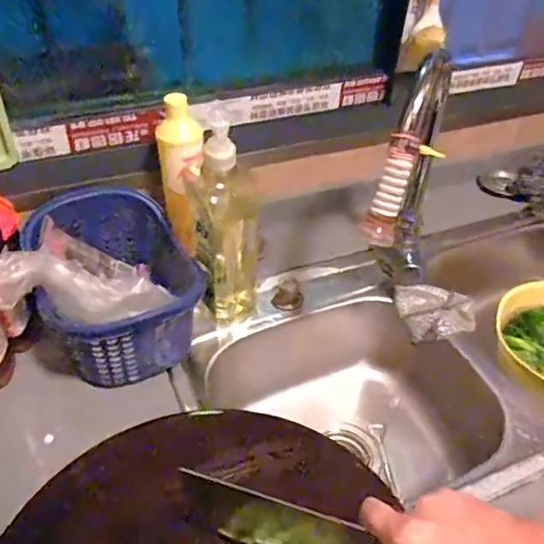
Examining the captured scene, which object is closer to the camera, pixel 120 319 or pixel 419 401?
pixel 120 319

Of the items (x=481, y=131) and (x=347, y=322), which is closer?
(x=347, y=322)

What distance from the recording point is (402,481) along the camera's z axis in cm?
73.5

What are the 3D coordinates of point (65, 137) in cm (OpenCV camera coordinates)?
(-26.7, -17.4, 71.1)

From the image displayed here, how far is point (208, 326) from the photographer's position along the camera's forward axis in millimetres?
747

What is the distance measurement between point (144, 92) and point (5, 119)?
0.587 ft

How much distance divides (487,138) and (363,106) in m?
0.26

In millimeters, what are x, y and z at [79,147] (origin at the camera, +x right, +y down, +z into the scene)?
(-255, -164, 726)

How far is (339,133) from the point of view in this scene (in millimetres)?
864

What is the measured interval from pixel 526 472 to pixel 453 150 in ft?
1.89

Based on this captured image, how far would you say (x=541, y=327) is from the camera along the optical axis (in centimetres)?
86.8

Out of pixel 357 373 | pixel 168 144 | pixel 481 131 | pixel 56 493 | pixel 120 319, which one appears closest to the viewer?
pixel 56 493

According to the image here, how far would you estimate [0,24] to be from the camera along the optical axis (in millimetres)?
624

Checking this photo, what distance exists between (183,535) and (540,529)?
0.945ft

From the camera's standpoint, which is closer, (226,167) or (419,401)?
(226,167)

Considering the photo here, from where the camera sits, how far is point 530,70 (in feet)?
2.98

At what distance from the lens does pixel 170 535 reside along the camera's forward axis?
1.557ft

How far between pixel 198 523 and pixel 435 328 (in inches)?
16.53

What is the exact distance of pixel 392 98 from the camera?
0.85 meters

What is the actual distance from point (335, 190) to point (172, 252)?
29.0cm

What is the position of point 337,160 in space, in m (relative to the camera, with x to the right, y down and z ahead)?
(0.104, -0.178, 0.878)

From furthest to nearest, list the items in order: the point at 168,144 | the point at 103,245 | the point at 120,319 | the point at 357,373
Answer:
the point at 357,373, the point at 103,245, the point at 168,144, the point at 120,319

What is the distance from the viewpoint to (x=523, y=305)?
88.8cm
